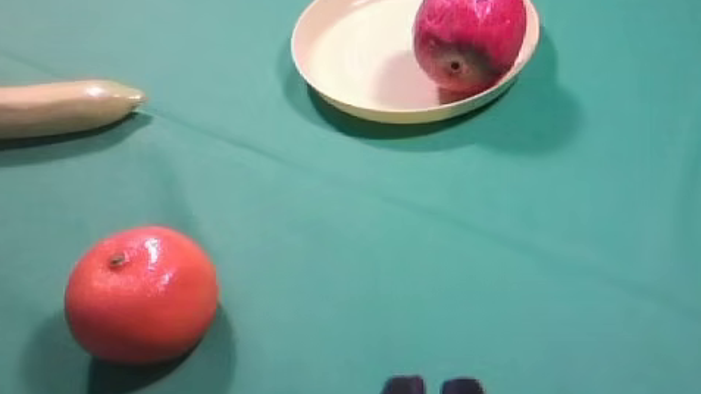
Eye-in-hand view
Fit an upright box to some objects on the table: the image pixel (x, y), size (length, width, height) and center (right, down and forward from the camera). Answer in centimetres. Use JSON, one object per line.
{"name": "red tomato", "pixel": [143, 294], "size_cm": [7.0, 6.0, 5.7], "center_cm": [-10.5, 5.8, 39.8]}

